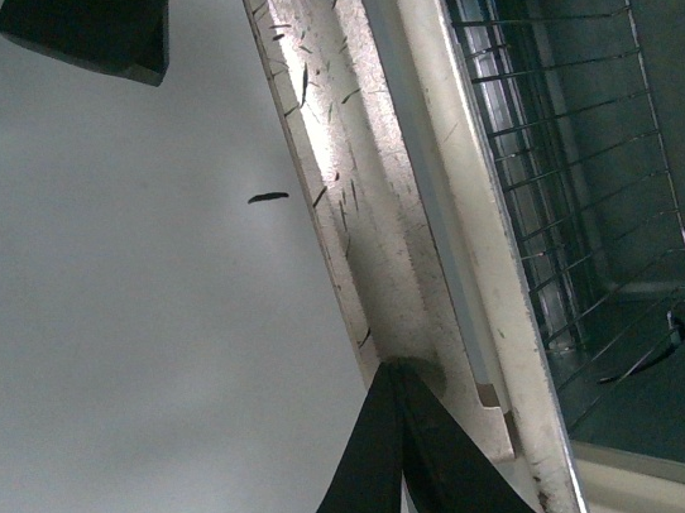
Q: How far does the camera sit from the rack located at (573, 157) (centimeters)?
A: 31.1 cm.
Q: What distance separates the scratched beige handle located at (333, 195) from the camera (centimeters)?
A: 9.3 cm.
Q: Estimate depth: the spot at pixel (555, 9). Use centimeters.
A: 30.2 cm.
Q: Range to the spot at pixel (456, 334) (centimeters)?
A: 9.2 cm.
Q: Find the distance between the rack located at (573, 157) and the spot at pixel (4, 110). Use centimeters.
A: 29.7 cm.
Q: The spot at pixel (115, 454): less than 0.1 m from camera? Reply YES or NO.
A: NO.
